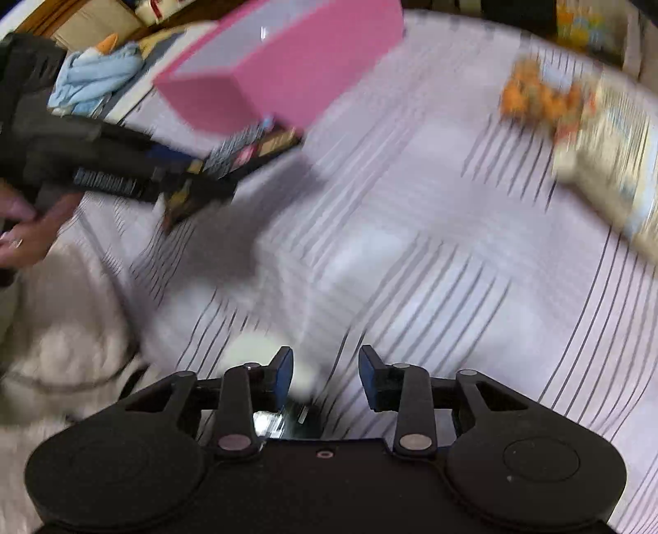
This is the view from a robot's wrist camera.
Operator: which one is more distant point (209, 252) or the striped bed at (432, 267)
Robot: point (209, 252)
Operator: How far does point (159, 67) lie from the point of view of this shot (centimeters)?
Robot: 61.6
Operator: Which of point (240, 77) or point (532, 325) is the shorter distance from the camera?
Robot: point (532, 325)
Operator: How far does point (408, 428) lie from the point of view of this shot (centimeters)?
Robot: 6.3
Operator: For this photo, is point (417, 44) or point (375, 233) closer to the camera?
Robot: point (375, 233)
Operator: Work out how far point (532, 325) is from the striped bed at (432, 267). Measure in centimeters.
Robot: 8.1
